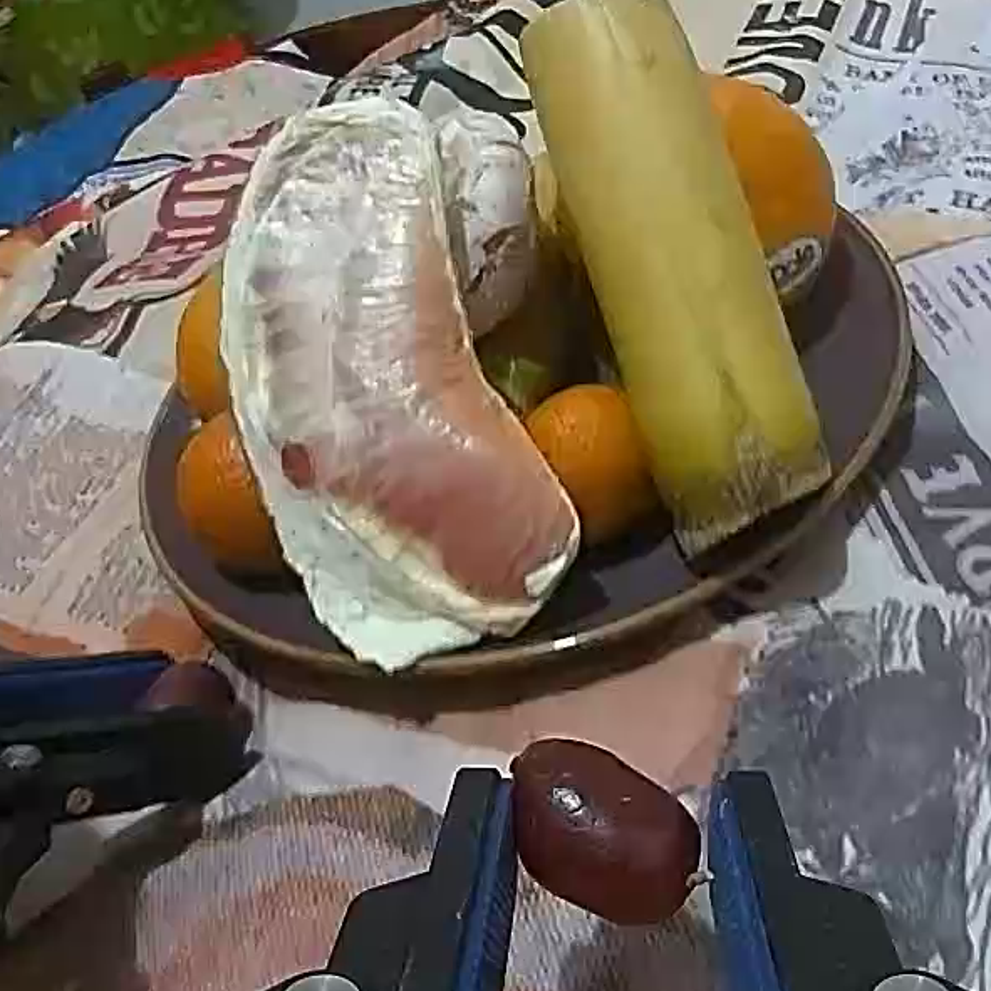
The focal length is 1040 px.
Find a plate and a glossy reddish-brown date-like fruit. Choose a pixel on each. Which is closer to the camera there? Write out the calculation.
Plate: pixel (849, 324), depth: about 24.2 cm
Glossy reddish-brown date-like fruit: pixel (607, 839), depth: about 11.7 cm
Depths: 11.7 < 24.2
Closer to the camera: glossy reddish-brown date-like fruit
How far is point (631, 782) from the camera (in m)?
0.125
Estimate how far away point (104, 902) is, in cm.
17.7
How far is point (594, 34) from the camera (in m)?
0.181
